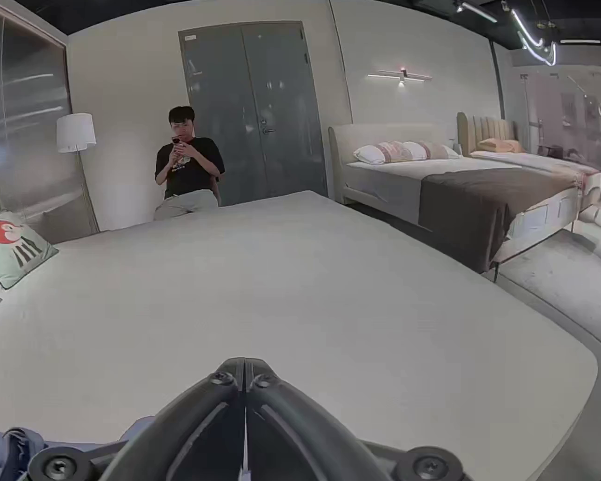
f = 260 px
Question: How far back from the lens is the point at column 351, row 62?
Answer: Around 288.3 cm

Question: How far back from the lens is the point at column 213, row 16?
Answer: Around 222.9 cm

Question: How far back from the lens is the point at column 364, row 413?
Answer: Around 27.1 cm

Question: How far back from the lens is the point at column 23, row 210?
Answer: Around 120.6 cm

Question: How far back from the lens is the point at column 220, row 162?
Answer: Around 189.2 cm

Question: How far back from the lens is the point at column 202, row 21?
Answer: Around 220.6 cm

